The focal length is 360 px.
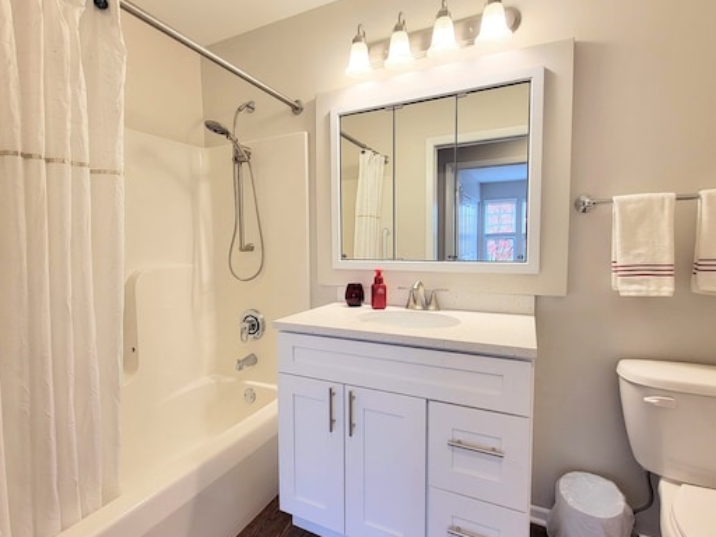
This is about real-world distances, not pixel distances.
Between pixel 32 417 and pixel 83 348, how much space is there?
0.20 metres

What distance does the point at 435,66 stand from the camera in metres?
1.59

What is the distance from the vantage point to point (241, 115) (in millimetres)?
2062

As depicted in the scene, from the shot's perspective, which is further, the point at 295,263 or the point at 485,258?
the point at 295,263

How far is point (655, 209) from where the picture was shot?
1214 millimetres

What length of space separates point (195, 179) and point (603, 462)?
7.85ft

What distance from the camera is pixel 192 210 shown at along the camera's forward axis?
2.11 metres

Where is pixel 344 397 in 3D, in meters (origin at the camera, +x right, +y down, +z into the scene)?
(-0.05, 0.45, 1.25)

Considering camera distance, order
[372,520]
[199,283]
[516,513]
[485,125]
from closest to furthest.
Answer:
[516,513] → [372,520] → [485,125] → [199,283]

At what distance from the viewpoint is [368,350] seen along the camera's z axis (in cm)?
121

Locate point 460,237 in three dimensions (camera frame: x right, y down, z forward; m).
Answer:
(0.45, -0.14, 1.58)

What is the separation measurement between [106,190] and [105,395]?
64cm

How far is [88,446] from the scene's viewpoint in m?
1.08

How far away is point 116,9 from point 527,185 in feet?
5.07

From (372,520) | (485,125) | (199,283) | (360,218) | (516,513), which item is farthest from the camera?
(199,283)

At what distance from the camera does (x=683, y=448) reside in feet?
3.69

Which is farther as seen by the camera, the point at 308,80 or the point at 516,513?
the point at 308,80

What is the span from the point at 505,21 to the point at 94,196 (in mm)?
1590

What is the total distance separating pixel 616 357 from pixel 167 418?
2.06m

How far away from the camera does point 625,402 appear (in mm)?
1241

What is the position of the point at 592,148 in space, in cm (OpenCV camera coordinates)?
(87, -44, 137)

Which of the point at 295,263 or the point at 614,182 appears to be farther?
the point at 295,263

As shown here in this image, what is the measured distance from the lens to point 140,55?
189 cm
